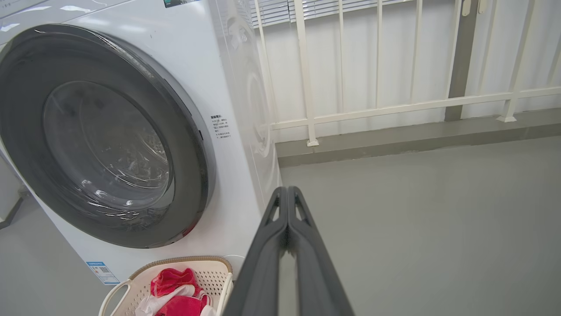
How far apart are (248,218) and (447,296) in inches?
20.83

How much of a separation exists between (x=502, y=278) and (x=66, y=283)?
1.383 meters

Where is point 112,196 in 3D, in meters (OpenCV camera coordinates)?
(-0.428, 0.060, 0.551)

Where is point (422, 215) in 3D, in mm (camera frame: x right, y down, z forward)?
(528, 156, 776)

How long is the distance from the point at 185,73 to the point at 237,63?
0.125m

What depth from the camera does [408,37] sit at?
1185mm

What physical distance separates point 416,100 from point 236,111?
1346mm

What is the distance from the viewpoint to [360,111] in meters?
1.318

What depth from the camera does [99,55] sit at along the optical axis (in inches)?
13.58

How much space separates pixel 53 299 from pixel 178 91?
889mm

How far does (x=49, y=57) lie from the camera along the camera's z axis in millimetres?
352

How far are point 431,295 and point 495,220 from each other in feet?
1.322

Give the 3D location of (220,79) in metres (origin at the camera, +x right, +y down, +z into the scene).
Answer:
(-0.103, -0.168, 0.385)

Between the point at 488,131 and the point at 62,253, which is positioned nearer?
the point at 62,253

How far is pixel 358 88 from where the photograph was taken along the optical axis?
52.50 inches

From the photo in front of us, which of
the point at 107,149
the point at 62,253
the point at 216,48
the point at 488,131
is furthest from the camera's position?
the point at 488,131

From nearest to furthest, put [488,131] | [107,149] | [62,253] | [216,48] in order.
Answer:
[216,48]
[107,149]
[62,253]
[488,131]

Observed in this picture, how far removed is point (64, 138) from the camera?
1.619 feet

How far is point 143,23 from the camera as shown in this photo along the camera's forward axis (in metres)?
0.353

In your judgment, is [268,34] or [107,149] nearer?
[107,149]

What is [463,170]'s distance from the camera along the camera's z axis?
97.8 centimetres

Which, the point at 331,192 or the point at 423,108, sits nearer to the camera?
the point at 331,192

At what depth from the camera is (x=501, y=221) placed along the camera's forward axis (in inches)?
26.62
